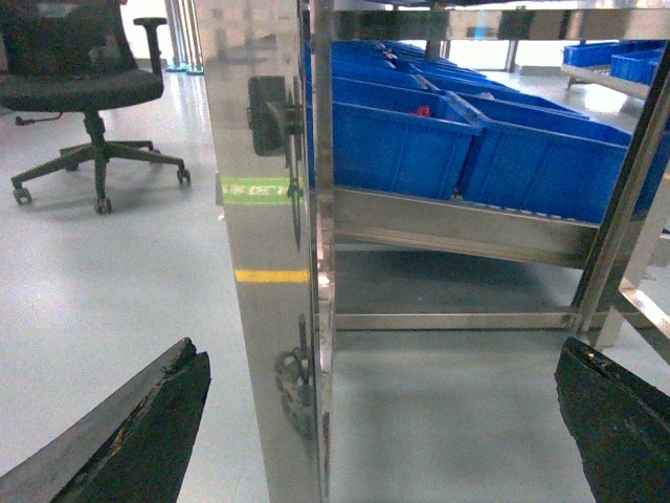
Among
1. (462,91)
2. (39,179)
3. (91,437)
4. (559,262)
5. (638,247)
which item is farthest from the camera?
(39,179)

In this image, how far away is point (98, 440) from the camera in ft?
0.218

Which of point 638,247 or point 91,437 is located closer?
point 91,437

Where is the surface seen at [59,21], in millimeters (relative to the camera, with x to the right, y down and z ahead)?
(-1064, -893, 1554)

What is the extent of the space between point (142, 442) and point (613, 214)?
3.054 feet

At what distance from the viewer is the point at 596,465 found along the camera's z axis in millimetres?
87

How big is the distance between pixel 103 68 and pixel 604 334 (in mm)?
1964

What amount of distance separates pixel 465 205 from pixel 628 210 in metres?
0.292

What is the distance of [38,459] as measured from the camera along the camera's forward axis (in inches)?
2.49

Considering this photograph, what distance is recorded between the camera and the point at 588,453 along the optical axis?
0.295 feet

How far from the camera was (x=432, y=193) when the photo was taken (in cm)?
88.6

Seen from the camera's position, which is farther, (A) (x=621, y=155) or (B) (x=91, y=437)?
(A) (x=621, y=155)

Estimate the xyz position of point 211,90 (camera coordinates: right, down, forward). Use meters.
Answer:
(-0.049, -0.063, 0.155)

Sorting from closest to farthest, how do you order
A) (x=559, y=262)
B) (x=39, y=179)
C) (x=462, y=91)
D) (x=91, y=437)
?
(x=91, y=437), (x=559, y=262), (x=462, y=91), (x=39, y=179)

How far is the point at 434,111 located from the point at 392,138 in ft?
1.078

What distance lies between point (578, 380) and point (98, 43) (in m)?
2.060

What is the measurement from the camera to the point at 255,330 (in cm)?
21.1

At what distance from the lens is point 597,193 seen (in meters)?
0.904

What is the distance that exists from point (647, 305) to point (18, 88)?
1.779 m

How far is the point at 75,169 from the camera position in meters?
1.910

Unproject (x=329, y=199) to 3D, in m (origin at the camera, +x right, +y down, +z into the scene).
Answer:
(-0.026, -0.104, 0.719)

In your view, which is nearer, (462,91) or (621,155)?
(621,155)

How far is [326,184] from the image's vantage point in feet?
2.329
